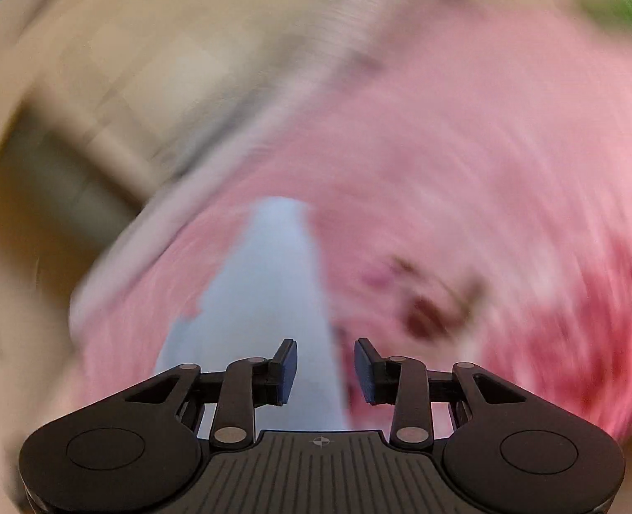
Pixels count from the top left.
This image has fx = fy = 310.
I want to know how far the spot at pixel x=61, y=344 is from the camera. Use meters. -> 1.43 meters
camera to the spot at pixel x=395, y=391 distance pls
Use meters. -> 0.09 meters
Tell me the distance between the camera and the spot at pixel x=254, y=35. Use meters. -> 1.53 meters
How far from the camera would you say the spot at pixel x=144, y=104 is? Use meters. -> 1.66 meters
